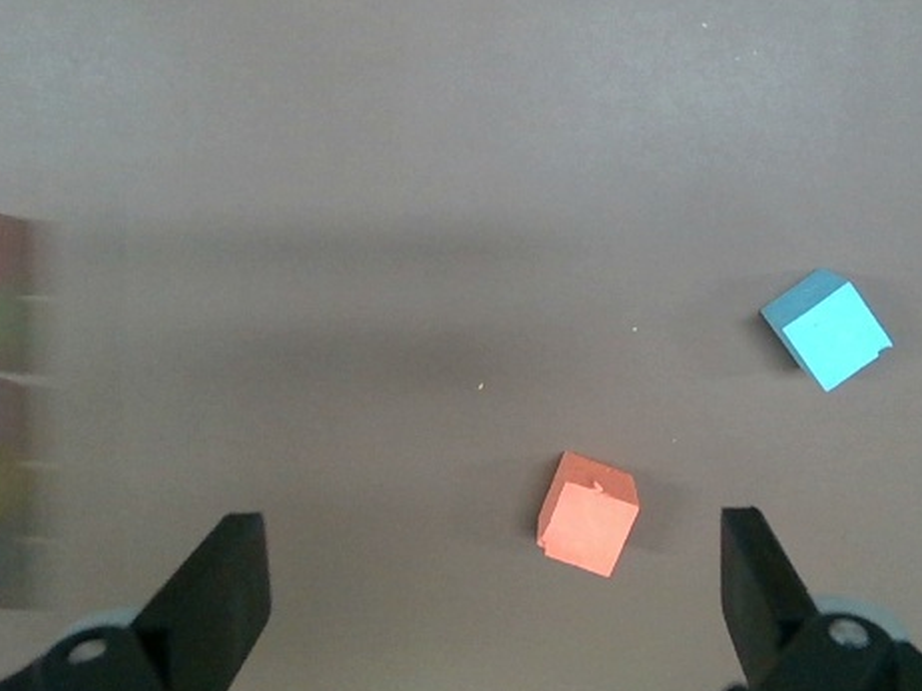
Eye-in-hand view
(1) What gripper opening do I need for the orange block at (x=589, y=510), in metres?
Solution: Something like 0.065 m.
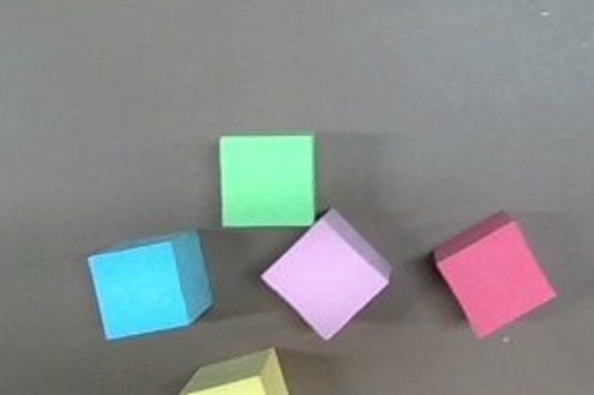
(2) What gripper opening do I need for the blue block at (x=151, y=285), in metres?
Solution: Something like 0.077 m.
